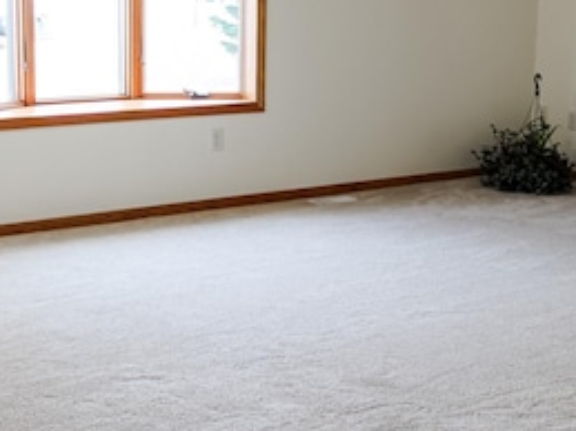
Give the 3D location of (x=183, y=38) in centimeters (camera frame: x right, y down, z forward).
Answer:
(-53, -90, 666)

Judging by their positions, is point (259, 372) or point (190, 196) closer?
point (259, 372)

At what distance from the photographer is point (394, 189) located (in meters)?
7.17

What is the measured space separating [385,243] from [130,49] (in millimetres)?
1668

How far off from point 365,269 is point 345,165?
1.68 meters

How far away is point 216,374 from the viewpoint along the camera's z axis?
4.17 meters

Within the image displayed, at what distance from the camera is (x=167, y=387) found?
405cm

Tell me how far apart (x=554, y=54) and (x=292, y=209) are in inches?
81.8

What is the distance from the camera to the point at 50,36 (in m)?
6.28

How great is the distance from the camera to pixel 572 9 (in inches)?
293

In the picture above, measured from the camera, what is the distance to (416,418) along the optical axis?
150 inches

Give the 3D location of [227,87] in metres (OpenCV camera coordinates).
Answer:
(-0.31, -0.67, 6.81)

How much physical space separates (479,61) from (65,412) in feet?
14.0

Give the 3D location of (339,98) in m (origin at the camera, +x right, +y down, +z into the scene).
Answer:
(0.27, -0.62, 6.93)

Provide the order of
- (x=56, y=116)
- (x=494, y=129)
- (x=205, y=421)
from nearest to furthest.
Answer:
(x=205, y=421) → (x=56, y=116) → (x=494, y=129)

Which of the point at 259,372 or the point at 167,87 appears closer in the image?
the point at 259,372

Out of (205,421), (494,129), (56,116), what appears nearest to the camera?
(205,421)

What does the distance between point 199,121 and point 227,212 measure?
47cm

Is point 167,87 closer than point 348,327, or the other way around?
point 348,327

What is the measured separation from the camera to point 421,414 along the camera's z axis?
12.6 ft

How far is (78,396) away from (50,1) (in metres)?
2.78

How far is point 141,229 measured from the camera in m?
6.10

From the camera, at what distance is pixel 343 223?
20.7 ft
